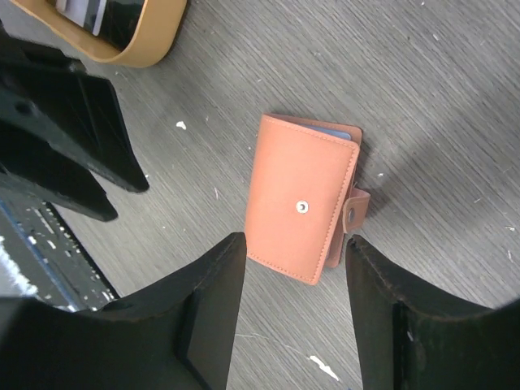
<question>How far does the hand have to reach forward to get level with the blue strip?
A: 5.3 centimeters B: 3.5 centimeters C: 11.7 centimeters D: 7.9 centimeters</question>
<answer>C</answer>
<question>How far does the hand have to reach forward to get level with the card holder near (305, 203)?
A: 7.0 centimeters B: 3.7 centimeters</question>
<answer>A</answer>
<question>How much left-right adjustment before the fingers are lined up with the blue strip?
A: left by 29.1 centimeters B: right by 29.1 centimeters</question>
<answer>A</answer>
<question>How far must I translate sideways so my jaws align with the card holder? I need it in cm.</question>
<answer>right by 0.7 centimeters</answer>
